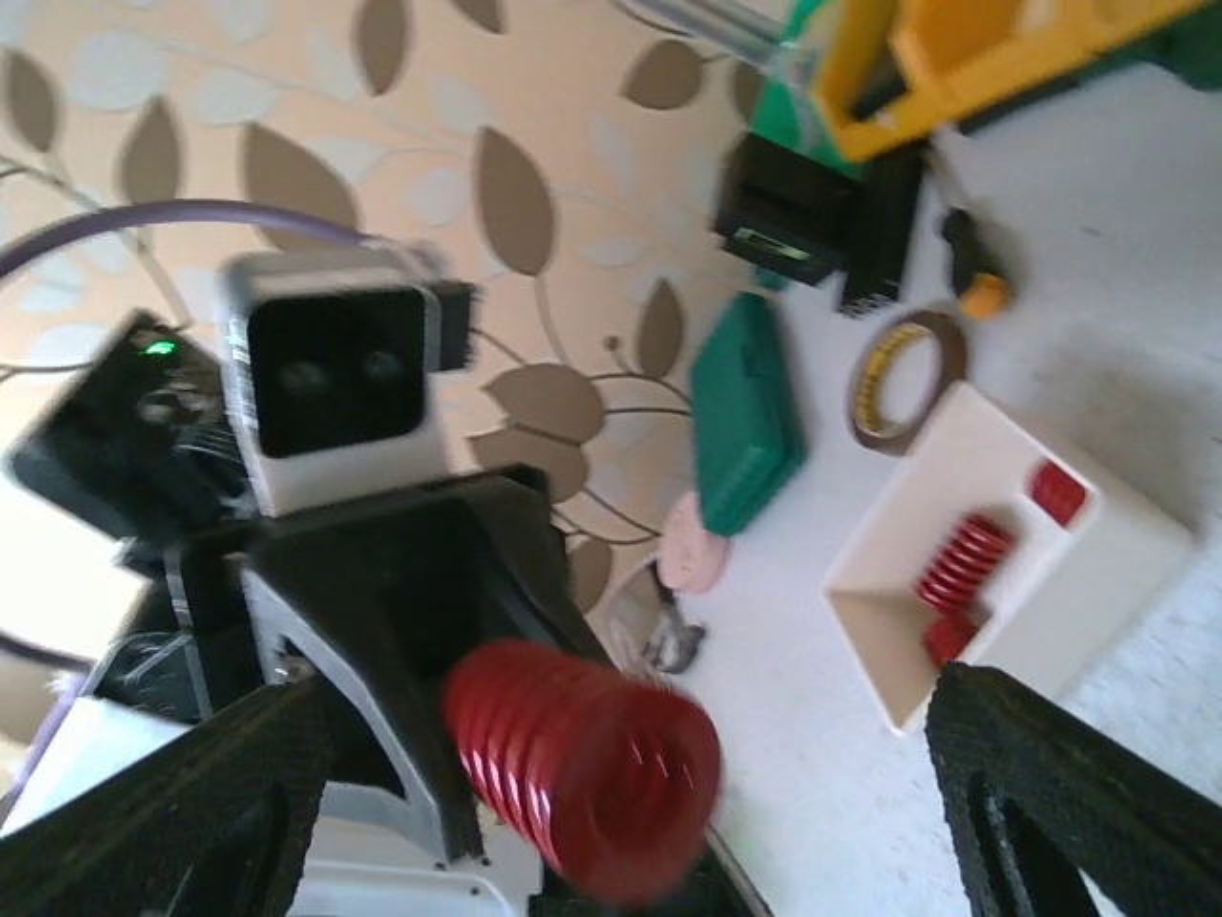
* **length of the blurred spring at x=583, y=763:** 4.0cm
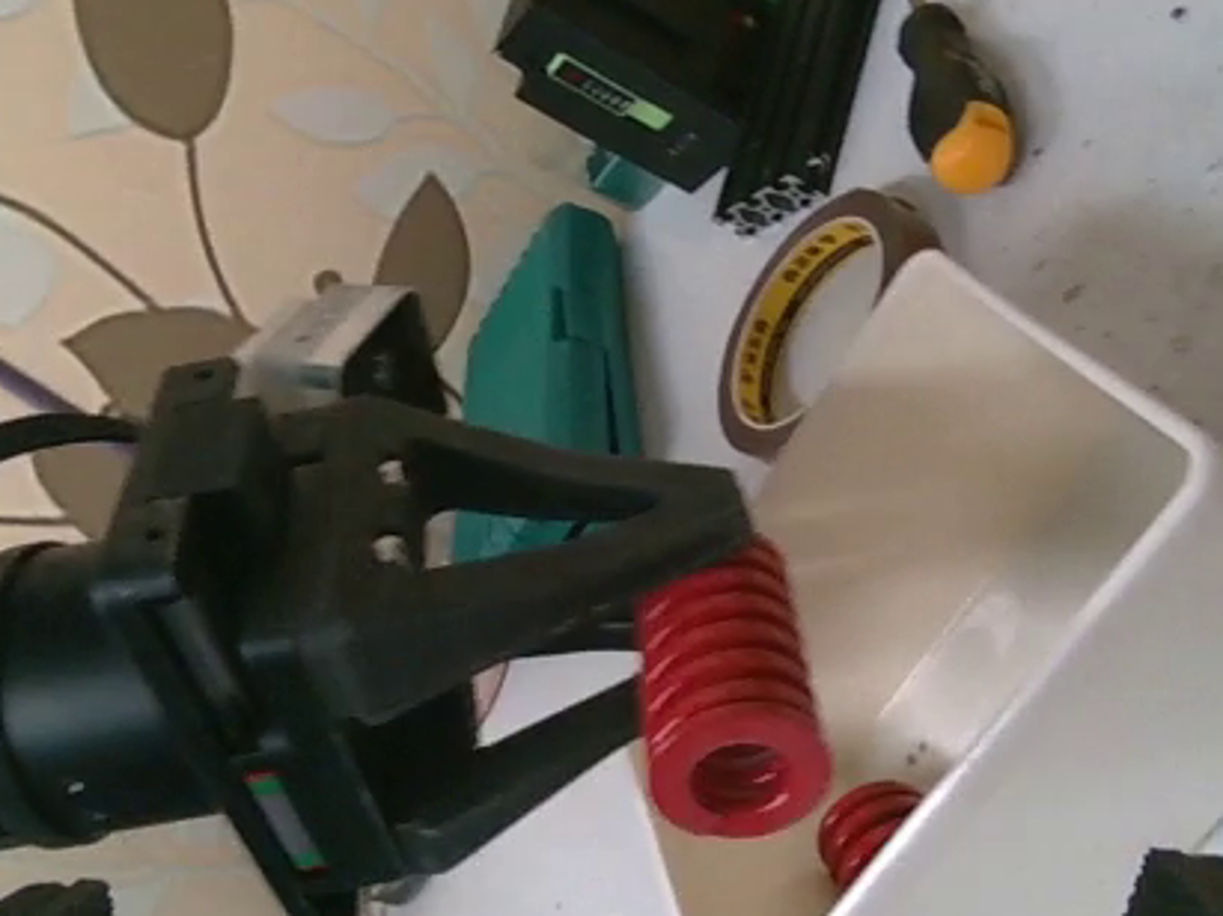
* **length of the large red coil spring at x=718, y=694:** 4.6cm
